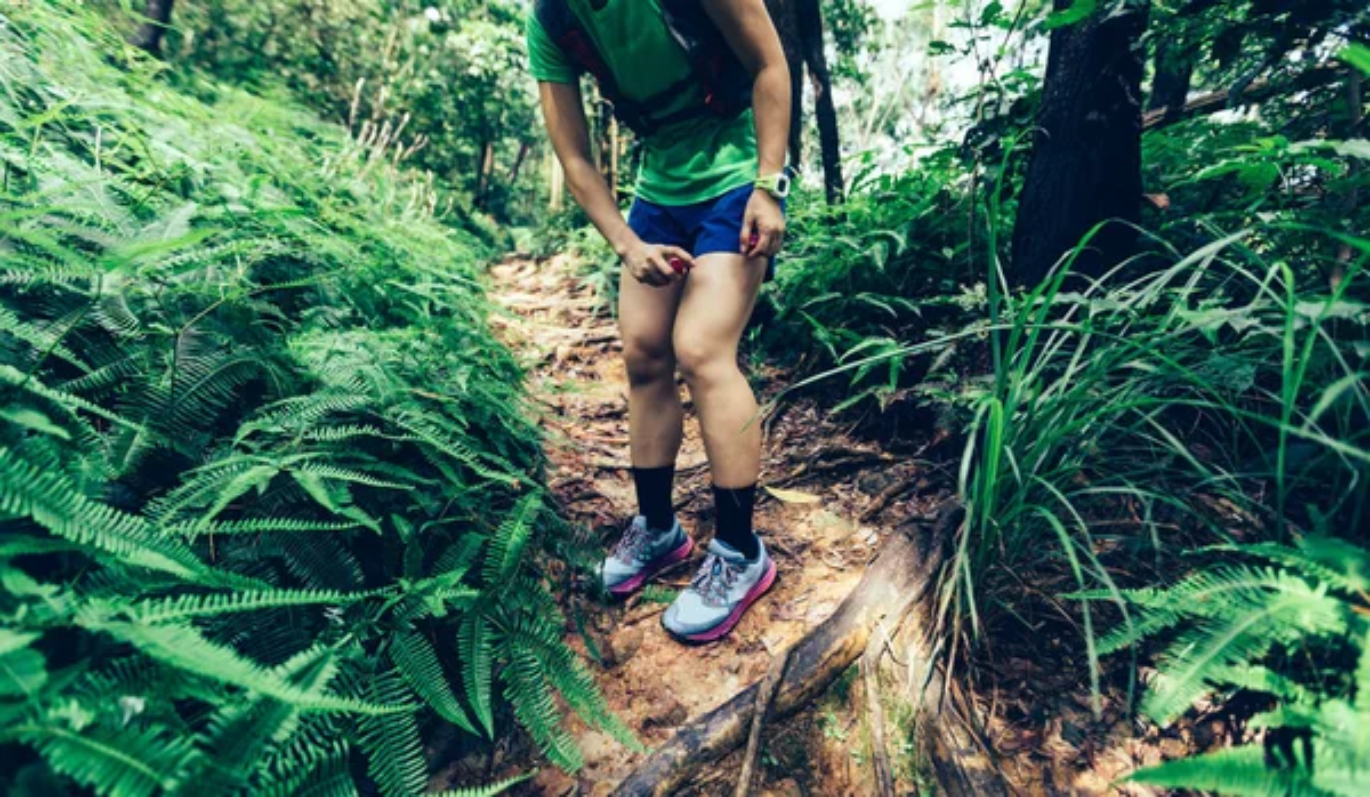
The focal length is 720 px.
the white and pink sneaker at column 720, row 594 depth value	1.42 m
